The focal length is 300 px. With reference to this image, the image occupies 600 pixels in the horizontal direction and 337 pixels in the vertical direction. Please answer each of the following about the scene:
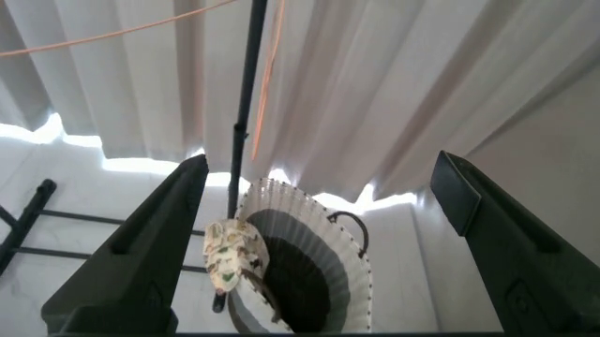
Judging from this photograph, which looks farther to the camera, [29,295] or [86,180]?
[86,180]

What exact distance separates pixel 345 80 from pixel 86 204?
107.9 centimetres

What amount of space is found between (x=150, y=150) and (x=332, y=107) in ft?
2.58

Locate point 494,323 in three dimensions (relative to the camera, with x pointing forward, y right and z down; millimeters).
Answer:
(1024, 677, 542)

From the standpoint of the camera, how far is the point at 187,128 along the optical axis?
1160 millimetres

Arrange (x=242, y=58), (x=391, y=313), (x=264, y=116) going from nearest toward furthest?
1. (x=242, y=58)
2. (x=264, y=116)
3. (x=391, y=313)

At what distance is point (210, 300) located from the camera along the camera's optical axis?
3.574 feet

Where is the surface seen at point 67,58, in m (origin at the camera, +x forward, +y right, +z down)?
(0.955, -0.737, -0.345)

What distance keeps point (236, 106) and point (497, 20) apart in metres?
0.80

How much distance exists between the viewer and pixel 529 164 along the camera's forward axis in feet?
3.42

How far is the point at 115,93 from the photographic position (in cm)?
103.5

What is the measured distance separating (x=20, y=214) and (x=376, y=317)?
4.579ft

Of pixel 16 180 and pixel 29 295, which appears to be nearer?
pixel 29 295

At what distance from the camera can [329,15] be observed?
78.9 centimetres

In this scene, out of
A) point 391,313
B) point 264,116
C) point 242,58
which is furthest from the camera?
point 391,313

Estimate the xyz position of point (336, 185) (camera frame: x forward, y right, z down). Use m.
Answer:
(1.344, 0.169, 0.084)

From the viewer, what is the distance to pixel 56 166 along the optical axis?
121.2 cm

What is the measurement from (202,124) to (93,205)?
54.1 cm

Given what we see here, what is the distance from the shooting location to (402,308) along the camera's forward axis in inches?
49.49

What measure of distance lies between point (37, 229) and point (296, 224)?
938mm

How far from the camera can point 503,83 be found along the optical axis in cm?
95.4

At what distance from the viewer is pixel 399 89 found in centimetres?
94.3
